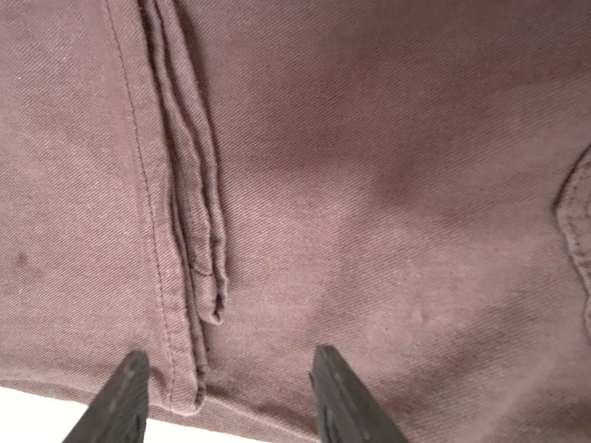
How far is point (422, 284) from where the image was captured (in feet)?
0.494

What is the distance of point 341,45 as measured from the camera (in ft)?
0.449

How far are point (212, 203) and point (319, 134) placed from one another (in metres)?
0.056

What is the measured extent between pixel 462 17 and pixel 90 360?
23.5cm

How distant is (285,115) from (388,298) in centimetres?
8.4

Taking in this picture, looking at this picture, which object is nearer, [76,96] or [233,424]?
[76,96]

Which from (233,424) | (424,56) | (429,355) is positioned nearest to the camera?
(424,56)

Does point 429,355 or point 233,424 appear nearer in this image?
point 429,355

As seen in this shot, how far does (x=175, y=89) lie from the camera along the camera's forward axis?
137 millimetres

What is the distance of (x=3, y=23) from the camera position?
13.3cm

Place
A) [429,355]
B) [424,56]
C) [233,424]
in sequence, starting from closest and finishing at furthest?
[424,56], [429,355], [233,424]

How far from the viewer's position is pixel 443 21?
133mm

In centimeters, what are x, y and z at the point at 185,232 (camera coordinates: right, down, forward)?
(-5.3, 0.5, 15.5)

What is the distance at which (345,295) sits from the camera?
159 millimetres

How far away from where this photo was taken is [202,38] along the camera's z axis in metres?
0.137

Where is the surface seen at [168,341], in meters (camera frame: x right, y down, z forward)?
(-0.065, 0.056, 0.165)

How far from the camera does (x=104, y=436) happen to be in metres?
0.068

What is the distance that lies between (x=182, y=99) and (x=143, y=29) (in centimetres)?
3.2

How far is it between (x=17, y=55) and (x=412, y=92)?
0.604 ft

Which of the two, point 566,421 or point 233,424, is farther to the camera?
point 233,424

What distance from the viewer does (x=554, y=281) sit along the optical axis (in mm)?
149

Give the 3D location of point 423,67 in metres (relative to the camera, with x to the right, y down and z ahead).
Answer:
(0.048, -0.057, 0.138)

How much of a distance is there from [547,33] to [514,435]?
0.145 metres
